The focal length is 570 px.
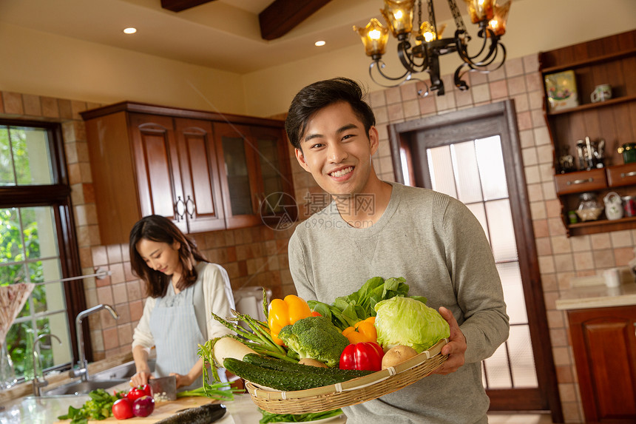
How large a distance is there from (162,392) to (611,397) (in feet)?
8.21

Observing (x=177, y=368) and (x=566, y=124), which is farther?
(x=566, y=124)

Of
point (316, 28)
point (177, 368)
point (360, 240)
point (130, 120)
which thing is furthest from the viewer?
point (316, 28)

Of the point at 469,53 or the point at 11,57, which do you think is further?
the point at 469,53

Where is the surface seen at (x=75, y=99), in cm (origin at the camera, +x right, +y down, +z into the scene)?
(-137, -63, 321)

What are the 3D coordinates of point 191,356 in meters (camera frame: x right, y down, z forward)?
(-0.56, 0.64, 2.52)

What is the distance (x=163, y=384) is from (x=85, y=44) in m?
2.14

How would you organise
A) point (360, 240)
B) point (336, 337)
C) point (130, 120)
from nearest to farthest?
point (336, 337) → point (360, 240) → point (130, 120)

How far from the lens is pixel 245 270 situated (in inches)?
174

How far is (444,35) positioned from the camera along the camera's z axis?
4004mm

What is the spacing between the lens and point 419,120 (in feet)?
13.2

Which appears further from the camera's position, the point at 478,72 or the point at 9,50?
the point at 478,72

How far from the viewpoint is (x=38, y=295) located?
10.1ft

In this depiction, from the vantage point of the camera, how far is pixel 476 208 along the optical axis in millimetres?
4078

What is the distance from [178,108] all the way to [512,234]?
2379 millimetres

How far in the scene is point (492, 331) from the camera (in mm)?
1149

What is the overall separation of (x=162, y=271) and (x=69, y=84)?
1.36 m

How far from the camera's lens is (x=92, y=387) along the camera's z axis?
2926 millimetres

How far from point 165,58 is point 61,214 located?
134 cm

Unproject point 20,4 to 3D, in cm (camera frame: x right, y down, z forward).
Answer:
(-144, -100, 275)

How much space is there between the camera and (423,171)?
4.23 m

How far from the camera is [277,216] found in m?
4.43

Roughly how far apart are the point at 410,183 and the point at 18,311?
2.69m
